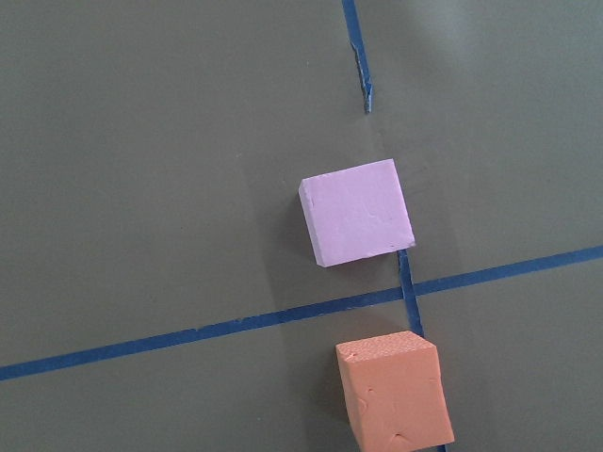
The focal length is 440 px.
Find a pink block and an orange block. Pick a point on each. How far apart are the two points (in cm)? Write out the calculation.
Pink block: at (358, 211), depth: about 28.5 cm
Orange block: at (393, 391), depth: about 27.9 cm
Difference across the image: about 11.7 cm
Depth difference = 28.5 - 27.9 = 0.6 cm
Straight-line distance = sqrt(difference across the image^2 + depth difference^2) = sqrt(11.7^2 + 0.6^2) = 11.7 cm
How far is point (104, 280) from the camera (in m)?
0.332
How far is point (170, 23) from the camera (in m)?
0.346
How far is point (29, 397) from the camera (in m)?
0.325
